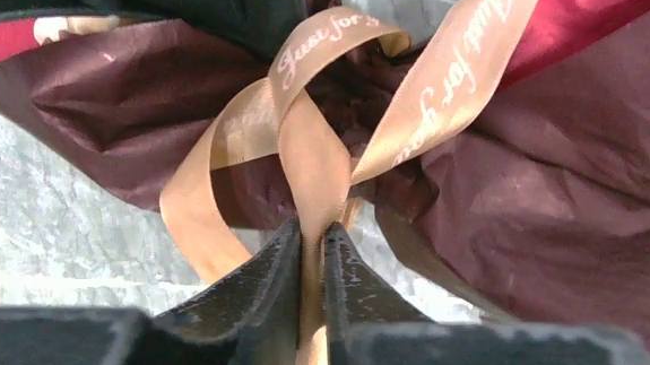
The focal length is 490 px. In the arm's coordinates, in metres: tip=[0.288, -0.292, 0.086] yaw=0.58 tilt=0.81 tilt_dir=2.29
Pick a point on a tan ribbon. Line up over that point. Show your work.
Tan ribbon: at (313, 156)
Going straight down, the gripper lands at: (345, 198)
Offset right in the picture ≈ 0.000 m
Offset up in the picture ≈ 0.023 m
Picture right, in the arm's axes = (cos(yaw), sin(yaw)) = (cos(0.58), sin(0.58)) = (0.836, 0.548)
Picture up, in the arm's axes = (-sin(yaw), cos(yaw)) = (-0.548, 0.836)
Move = offset right · picture right + offset up · picture up = 0.000 · (0.836, 0.548) + 0.023 · (-0.548, 0.836) = (-0.013, 0.019) m
New position = tip + move = (0.288, -0.292) + (-0.013, 0.019) = (0.275, -0.273) m
Distance to move = √((-0.013)² + 0.019²) = 0.023 m
Lined up already (within 0.02 m)? 0.023 ≥ 0.02, so no
